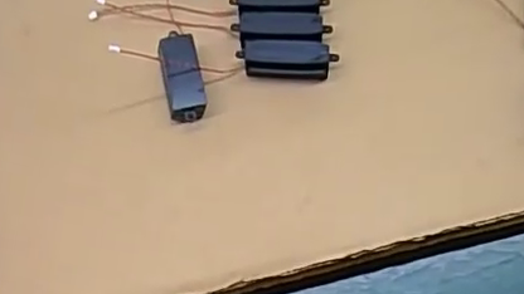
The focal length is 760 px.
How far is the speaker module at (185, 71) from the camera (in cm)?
25.0
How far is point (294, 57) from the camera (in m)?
0.24
